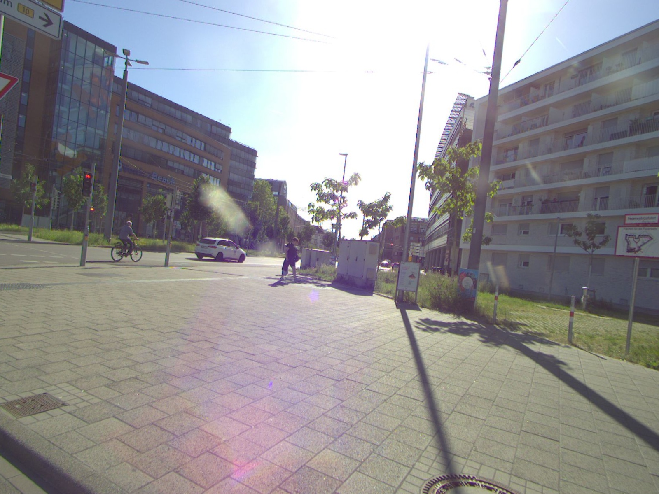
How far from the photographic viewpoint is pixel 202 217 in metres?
35.4

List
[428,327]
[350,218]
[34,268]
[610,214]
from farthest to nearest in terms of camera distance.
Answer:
[610,214]
[350,218]
[34,268]
[428,327]

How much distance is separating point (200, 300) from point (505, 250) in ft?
136

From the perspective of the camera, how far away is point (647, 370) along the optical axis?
676 cm

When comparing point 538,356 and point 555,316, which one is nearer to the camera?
point 538,356

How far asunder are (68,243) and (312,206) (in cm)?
1551

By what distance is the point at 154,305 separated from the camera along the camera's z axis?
7.67 m

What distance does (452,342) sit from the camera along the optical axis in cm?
724

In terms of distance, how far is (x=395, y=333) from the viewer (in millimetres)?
7520

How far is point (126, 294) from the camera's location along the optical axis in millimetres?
8673

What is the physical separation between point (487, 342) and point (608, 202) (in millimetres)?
33133

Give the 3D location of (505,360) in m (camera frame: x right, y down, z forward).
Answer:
(2.69, 1.68, 6.28)

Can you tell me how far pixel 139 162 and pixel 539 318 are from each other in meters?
76.1

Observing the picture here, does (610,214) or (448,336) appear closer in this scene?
(448,336)

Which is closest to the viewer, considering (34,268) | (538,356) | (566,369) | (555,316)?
(566,369)

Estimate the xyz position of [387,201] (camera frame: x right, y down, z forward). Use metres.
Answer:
(4.44, -3.32, 31.62)

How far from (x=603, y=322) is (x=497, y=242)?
31453mm

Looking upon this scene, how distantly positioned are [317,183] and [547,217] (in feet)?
84.3

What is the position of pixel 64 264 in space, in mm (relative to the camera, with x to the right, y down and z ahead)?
(-9570, 620, 14347)

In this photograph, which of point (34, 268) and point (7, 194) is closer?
point (34, 268)

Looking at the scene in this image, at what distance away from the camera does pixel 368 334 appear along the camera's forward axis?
7160mm

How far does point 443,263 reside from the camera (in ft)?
206

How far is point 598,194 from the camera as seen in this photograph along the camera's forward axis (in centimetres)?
3537
